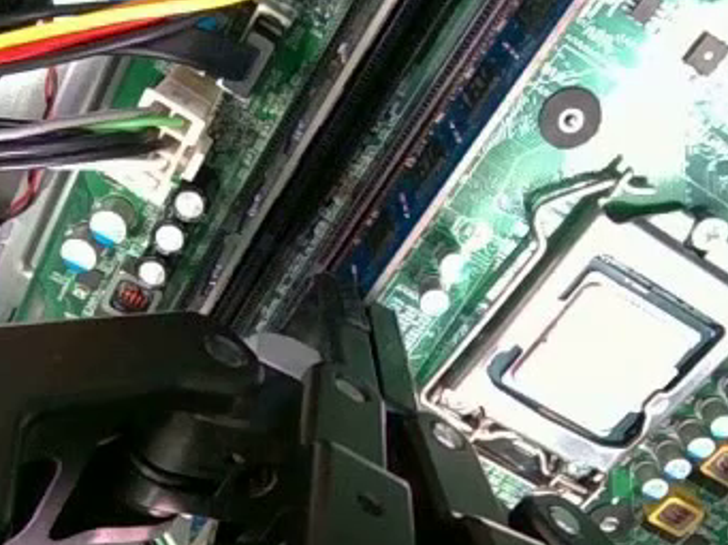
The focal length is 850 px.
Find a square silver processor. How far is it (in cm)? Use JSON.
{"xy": [622, 313], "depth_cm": 18.0}
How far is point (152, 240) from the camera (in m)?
0.175
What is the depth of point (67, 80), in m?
0.171
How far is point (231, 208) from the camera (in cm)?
16.9
